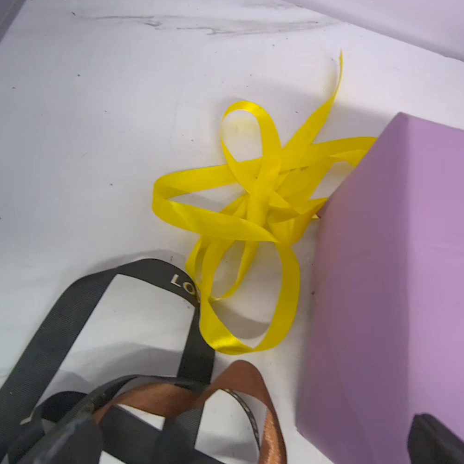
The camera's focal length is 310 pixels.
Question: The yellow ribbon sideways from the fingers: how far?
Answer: Right 0.4 in

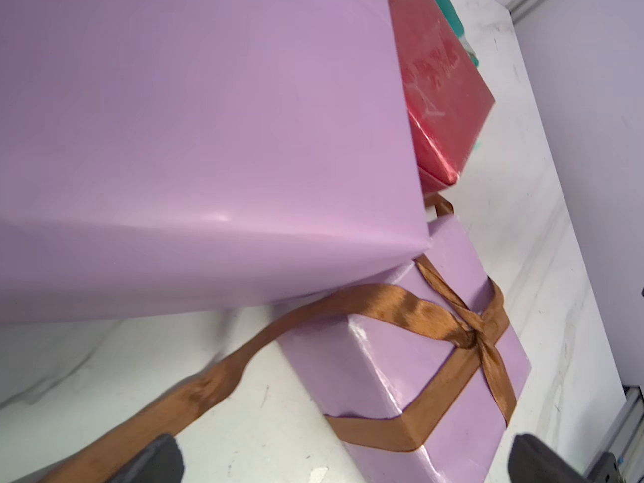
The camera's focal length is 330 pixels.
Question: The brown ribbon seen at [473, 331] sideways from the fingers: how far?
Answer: Right 3.2 in

